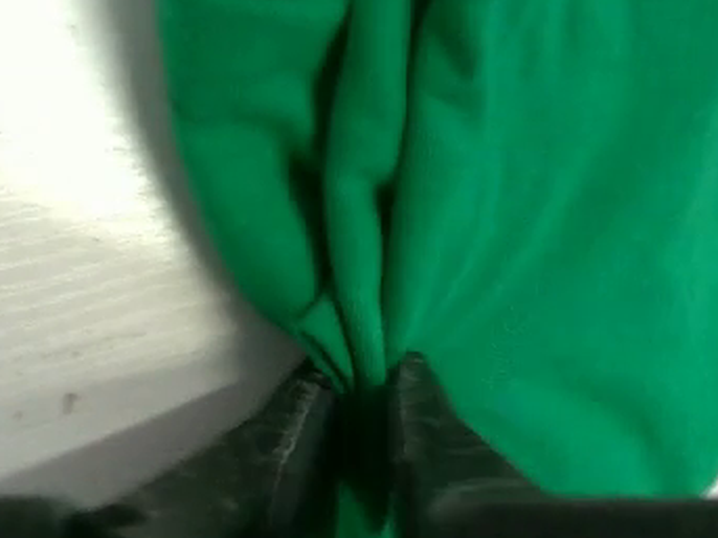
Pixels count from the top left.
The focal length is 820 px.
lens-to-pixel (490, 344) distance (millimetres) = 162
lens-to-pixel (392, 38) distance (millimetres) = 121
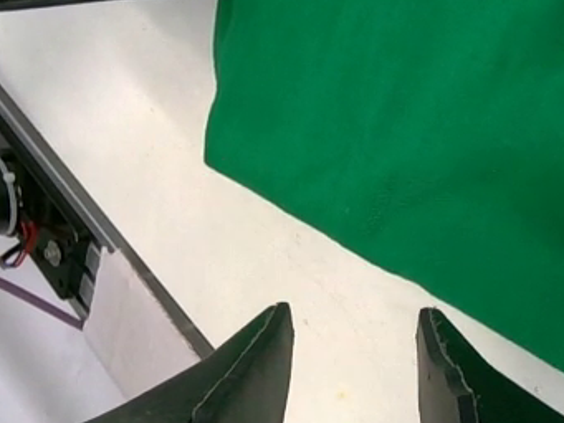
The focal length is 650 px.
lens-to-pixel (450, 217) distance (millimetres) = 225
lens-to-pixel (285, 53) distance (millimetres) = 271
